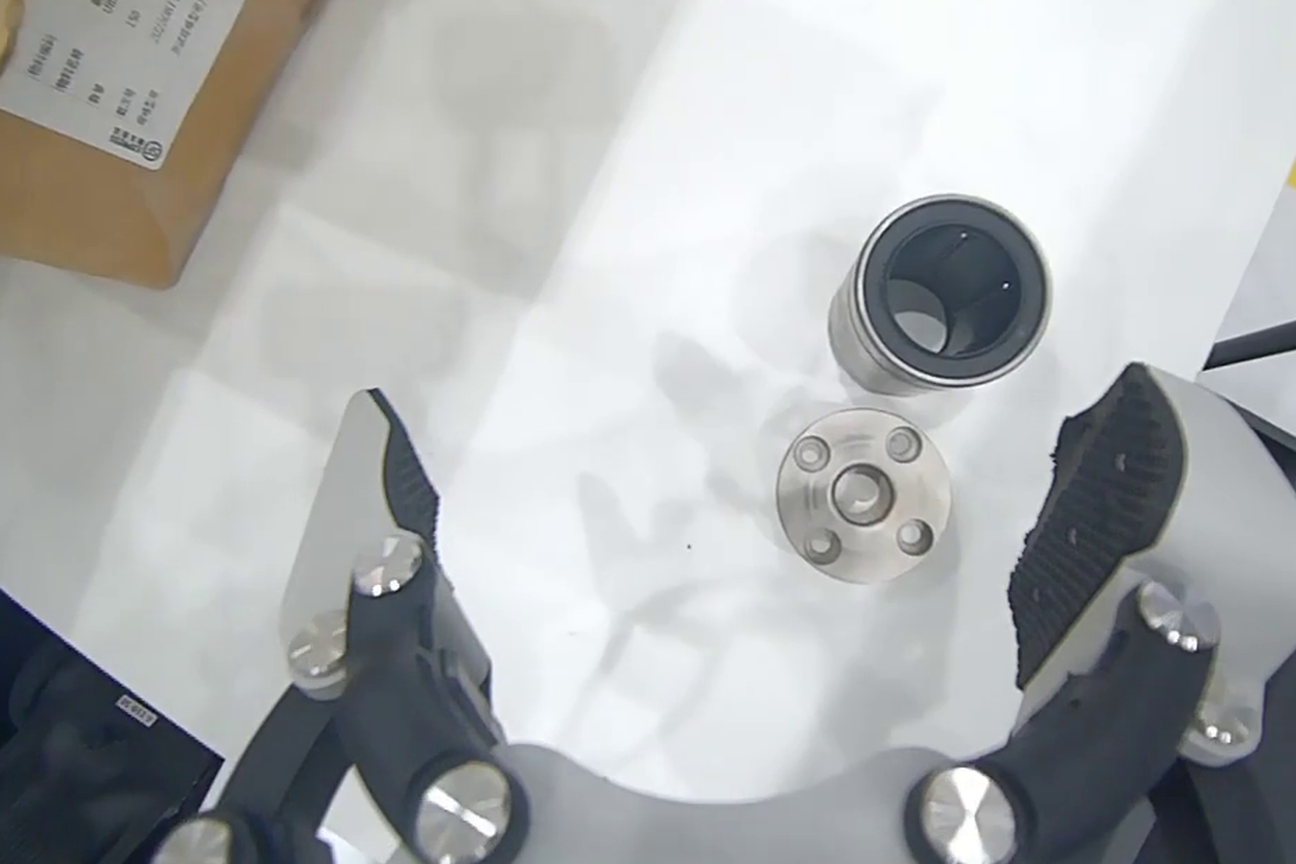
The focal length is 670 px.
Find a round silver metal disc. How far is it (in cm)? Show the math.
Position in the image: (863, 494)
Edges: (863, 408), (863, 582)
Span in the image = 582 - 408 = 174 px
Physical span ~ 5.6 cm
Distance = focal length * physical span / span in the image = 670 * 5.6 / 174 = 21.6 cm
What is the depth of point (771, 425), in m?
0.241
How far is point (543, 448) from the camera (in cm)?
24.5
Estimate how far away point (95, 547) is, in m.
0.249
